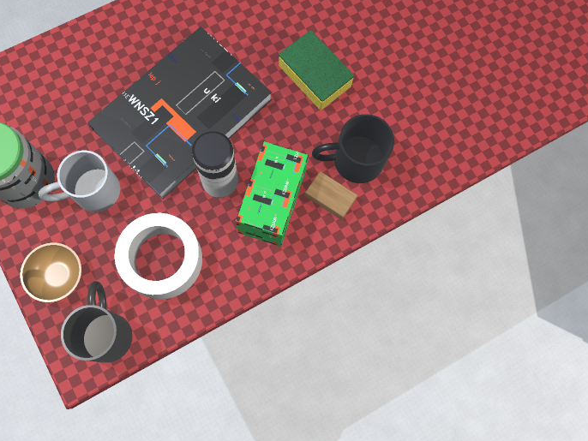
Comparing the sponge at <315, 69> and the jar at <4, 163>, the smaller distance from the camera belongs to the jar.
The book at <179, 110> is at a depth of 94.3 cm.
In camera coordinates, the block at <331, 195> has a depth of 92.5 cm.
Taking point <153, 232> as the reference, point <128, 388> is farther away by 66.9 cm.
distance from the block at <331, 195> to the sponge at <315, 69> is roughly 19.4 cm
